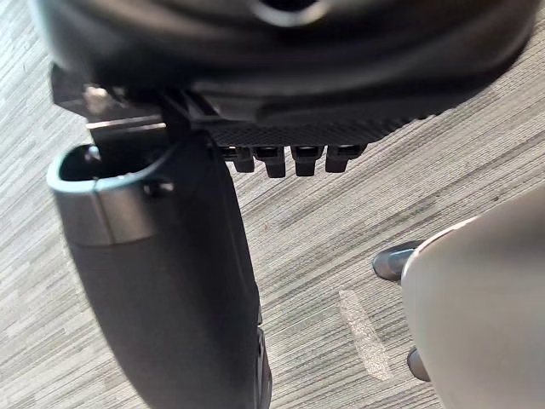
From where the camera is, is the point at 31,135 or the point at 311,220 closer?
the point at 311,220

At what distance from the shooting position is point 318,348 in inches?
22.90

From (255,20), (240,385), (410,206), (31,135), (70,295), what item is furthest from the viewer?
(31,135)

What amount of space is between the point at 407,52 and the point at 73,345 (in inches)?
46.39

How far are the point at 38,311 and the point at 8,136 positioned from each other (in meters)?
0.834

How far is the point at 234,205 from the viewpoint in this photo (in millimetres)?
67

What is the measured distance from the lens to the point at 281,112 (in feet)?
0.167

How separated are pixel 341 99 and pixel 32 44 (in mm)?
1858

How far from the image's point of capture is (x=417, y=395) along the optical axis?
516 millimetres

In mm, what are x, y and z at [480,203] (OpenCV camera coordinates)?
(401, -11, 508)

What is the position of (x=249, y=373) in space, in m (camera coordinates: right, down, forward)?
(-0.007, 0.043, 0.067)

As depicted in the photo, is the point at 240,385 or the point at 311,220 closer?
the point at 240,385

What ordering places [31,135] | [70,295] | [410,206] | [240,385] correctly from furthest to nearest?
[31,135], [70,295], [410,206], [240,385]

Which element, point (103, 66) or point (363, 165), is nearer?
point (103, 66)

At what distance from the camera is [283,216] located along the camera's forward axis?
0.625 meters

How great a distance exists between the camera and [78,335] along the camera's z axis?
2.785ft

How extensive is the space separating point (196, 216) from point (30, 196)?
1420 mm

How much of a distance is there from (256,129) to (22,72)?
179.7 cm

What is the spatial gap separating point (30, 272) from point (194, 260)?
1.346 m

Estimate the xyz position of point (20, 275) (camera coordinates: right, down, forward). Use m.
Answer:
(-1.026, 0.265, 0.994)

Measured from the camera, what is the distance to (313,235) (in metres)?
0.599

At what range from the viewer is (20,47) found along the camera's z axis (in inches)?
48.99

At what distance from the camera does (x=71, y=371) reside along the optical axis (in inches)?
32.92
